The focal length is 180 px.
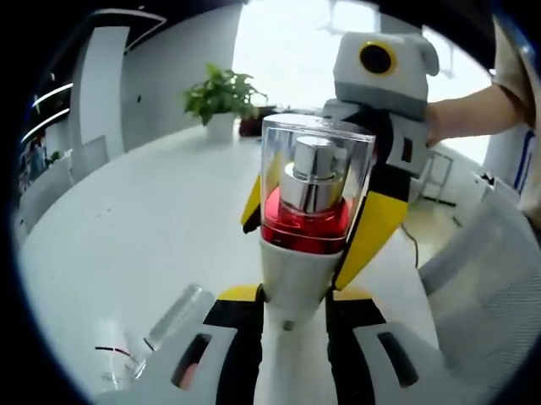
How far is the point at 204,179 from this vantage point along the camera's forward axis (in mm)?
388

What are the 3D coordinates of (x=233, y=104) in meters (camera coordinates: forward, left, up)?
(0.624, 0.224, 0.427)

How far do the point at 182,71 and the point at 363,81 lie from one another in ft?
8.81

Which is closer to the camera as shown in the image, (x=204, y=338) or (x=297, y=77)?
(x=204, y=338)

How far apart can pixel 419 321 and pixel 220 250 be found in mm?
266

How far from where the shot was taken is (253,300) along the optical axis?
8.3 cm

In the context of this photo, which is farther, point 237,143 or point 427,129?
point 237,143

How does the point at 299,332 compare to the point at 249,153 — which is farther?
the point at 249,153

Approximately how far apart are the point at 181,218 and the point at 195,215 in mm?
26

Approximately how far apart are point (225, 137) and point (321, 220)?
2.598ft

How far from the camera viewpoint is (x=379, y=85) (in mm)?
93

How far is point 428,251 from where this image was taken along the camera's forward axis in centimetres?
130.3

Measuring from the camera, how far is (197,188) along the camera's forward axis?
0.35 meters

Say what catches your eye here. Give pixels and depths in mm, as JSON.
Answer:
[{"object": "white table", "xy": [136, 228], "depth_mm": 223}]

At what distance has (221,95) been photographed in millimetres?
590

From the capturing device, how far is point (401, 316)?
144mm

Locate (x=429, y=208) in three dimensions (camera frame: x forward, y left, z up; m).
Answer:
(2.000, -2.042, -0.013)

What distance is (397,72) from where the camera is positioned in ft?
0.25
